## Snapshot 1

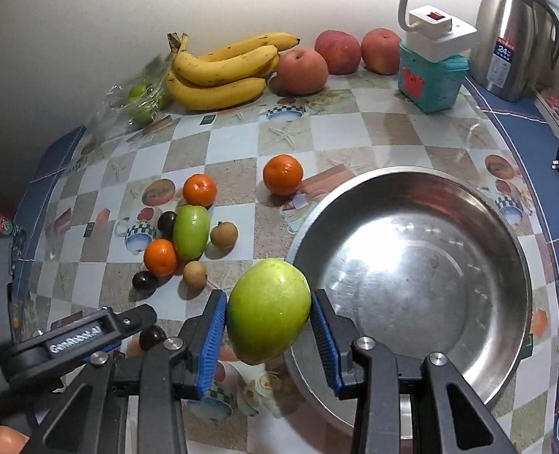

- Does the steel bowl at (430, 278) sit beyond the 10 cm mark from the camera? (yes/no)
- yes
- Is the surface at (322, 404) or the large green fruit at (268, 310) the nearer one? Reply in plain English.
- The large green fruit at (268, 310) is closest.
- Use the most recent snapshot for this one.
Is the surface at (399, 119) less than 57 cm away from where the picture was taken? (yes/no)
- yes
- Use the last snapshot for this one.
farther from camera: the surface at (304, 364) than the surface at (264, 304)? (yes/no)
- yes
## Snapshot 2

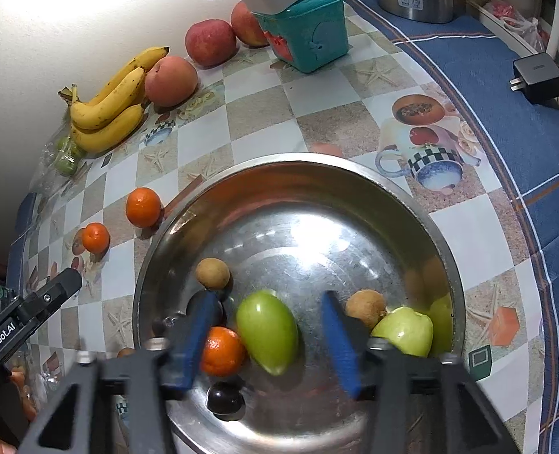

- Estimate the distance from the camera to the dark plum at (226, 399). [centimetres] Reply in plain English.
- I'd say 14.7 cm.
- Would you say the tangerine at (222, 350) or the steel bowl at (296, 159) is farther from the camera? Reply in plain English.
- That's the steel bowl.
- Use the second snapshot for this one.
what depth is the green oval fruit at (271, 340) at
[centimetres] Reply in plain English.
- Estimated at 13.9 cm.
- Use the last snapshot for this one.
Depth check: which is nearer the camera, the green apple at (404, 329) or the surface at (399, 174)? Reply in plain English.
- Pretty sure it's the green apple at (404, 329).
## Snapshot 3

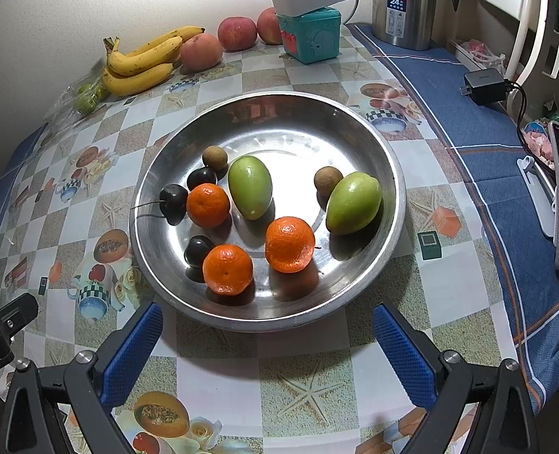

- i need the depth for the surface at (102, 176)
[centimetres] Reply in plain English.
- The depth is 27.9 cm.
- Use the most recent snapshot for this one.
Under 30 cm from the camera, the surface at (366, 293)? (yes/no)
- yes
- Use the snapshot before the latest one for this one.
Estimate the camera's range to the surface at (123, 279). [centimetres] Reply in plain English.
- The depth is 23.2 cm.
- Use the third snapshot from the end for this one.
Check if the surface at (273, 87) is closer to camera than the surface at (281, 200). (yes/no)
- no
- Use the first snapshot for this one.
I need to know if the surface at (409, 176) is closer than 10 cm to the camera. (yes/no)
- no
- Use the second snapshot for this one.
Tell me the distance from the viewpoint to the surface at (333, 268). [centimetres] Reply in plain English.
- Approximately 17.4 cm.
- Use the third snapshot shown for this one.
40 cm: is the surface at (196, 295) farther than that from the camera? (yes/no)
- no
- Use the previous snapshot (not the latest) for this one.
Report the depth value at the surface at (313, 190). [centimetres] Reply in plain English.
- Looks like 18.1 cm.
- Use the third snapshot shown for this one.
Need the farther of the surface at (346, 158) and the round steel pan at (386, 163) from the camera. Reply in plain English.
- The surface at (346, 158) is the farther one.
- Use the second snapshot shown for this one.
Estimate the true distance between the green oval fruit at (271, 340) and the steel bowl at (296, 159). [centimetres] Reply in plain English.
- approx 12.0 cm
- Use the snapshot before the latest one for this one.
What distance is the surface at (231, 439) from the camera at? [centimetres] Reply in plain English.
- 13.8 cm.
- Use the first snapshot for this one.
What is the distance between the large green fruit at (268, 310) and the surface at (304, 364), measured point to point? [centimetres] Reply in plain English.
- Around 9.2 cm.
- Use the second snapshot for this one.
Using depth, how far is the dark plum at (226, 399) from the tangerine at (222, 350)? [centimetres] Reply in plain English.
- My estimate is 4.3 cm.
